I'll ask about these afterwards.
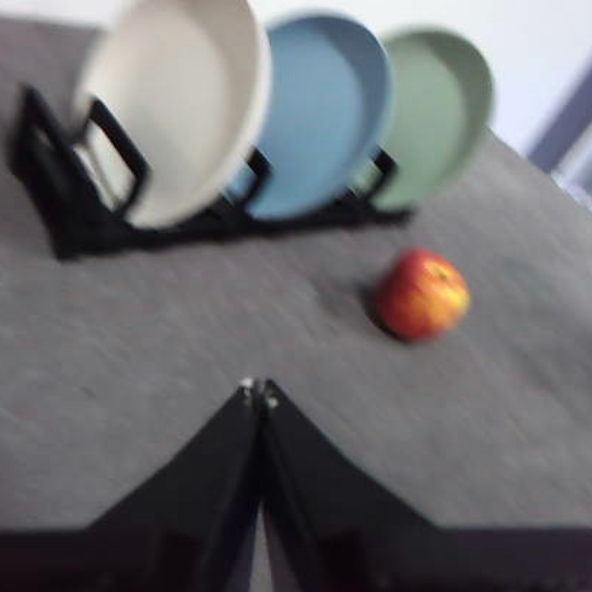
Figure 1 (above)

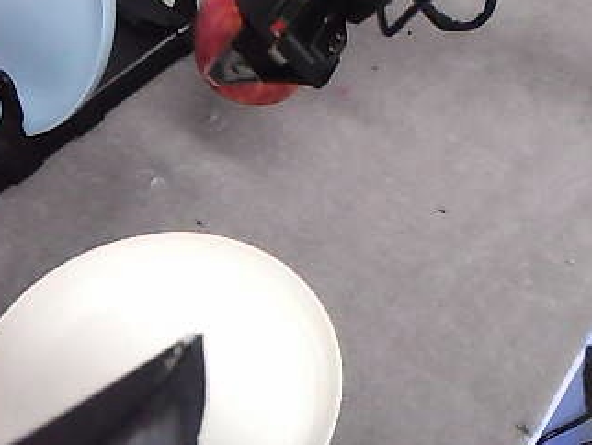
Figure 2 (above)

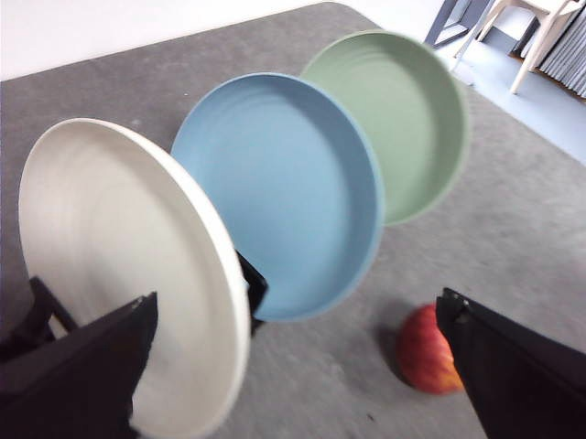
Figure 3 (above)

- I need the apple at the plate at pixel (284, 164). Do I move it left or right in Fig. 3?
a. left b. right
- a
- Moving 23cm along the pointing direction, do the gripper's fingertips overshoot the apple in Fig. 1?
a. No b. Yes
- a
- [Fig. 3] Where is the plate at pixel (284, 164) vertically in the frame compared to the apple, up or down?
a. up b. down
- a
